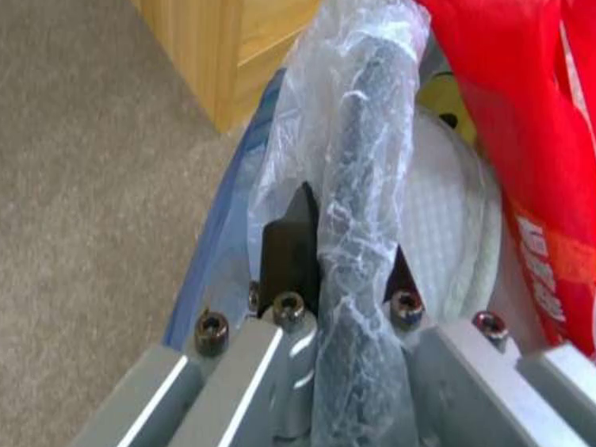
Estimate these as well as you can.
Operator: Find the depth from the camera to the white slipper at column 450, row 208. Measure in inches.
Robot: 5.2 in.
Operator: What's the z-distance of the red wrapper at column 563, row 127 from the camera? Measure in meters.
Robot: 0.105 m.
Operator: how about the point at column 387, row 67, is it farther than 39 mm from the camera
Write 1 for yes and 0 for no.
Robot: 1
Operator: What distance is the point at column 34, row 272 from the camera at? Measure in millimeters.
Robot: 399 mm.
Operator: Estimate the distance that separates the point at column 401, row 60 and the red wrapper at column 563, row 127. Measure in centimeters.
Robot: 4.8 cm.
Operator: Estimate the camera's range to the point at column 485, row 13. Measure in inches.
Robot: 3.8 in.
